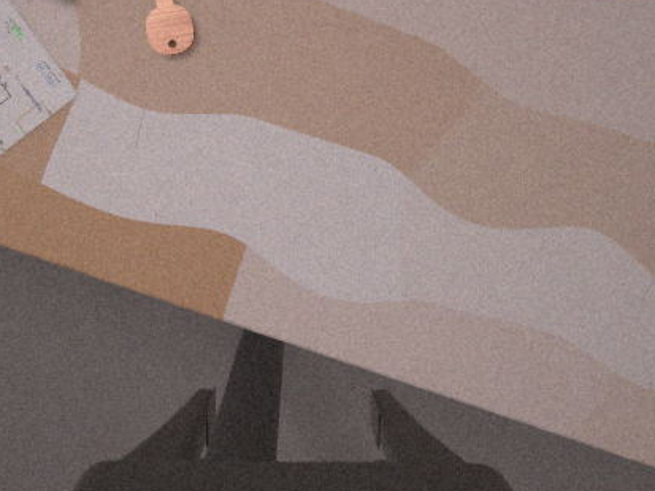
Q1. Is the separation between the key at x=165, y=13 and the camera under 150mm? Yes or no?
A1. No.

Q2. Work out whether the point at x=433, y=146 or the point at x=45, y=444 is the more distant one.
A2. The point at x=45, y=444.

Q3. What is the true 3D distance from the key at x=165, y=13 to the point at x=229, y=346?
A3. 1050mm.

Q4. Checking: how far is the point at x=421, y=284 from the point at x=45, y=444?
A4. 1269mm.

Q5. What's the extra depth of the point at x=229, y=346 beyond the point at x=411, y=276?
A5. 954mm.

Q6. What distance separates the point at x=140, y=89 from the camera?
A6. 272mm.

